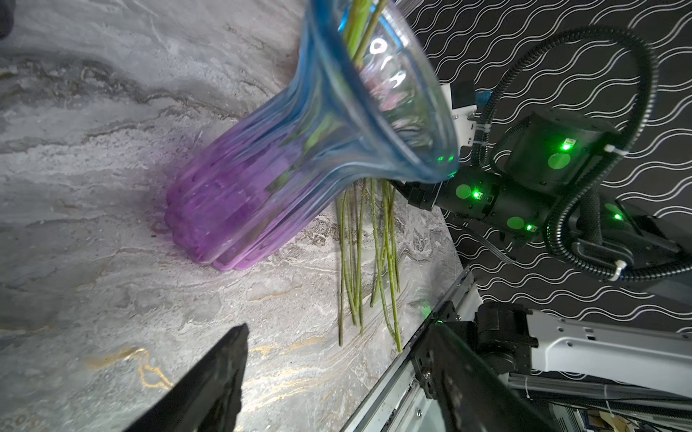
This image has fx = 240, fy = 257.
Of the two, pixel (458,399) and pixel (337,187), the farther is pixel (337,187).
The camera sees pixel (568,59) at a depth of 523 millimetres.
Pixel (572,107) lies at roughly 525 millimetres from the camera.
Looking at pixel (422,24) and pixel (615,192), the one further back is pixel (422,24).
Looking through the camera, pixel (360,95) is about 75 millimetres away.
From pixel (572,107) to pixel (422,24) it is 450 millimetres.
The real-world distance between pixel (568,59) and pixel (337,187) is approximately 690 millimetres.
